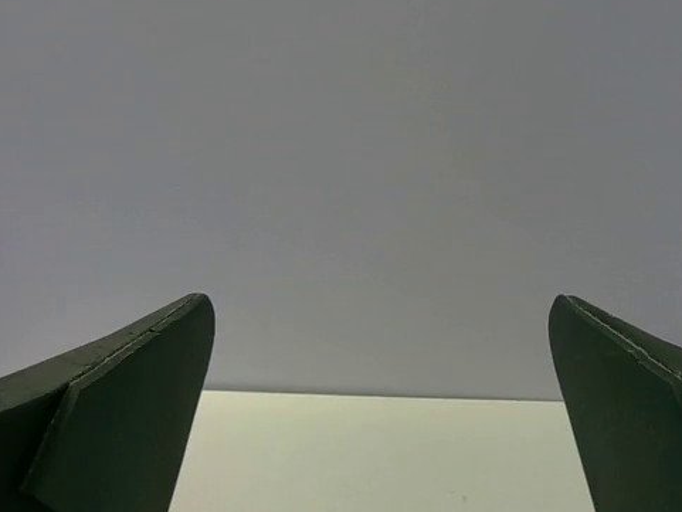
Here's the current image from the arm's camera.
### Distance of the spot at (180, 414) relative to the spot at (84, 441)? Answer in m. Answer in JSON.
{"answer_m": 0.041}

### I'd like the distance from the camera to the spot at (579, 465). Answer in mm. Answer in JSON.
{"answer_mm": 724}

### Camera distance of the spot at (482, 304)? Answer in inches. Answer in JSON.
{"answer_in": 29.8}

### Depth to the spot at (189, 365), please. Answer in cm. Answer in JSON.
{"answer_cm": 13.6}

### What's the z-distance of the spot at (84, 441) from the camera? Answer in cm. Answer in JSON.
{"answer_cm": 9.1}

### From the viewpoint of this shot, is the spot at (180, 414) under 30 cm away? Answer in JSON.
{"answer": true}

